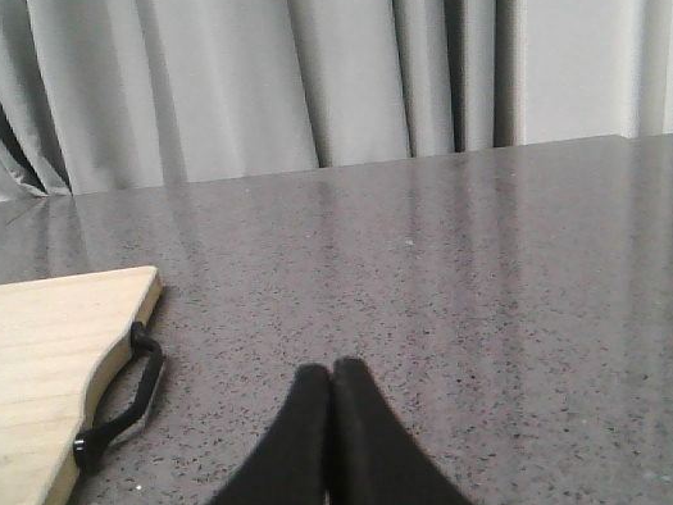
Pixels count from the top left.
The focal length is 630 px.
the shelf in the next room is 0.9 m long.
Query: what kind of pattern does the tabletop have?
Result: it's covered in fine, granite-like speckles.
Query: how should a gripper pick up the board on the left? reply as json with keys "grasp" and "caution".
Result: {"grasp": "hold it by the black handle on its side", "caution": "lift slowly and keep it level so it doesn't tip"}
Query: Point [428, 336] and point [182, 1]: which is further from the camera?
Result: Point [182, 1].
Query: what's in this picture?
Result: a speckled grey-brown tabletop with a pale wooden board with a black handle at the left, pale curtains or panels behind, and a dark gripper at the bottom.
Query: Tell me the distance from the viewpoint to the desk at [500, 277]. Use inches. Roughly is fine.
Result: 16 in.
Query: Depth estimate for point [14, 208], please. Use inches. Roughly is fine.
Result: 28 in.
Query: Of point [627, 264] and point [23, 37], which one is farther from the camera?
Result: Point [23, 37].
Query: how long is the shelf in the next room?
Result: it's 0.9 m long.
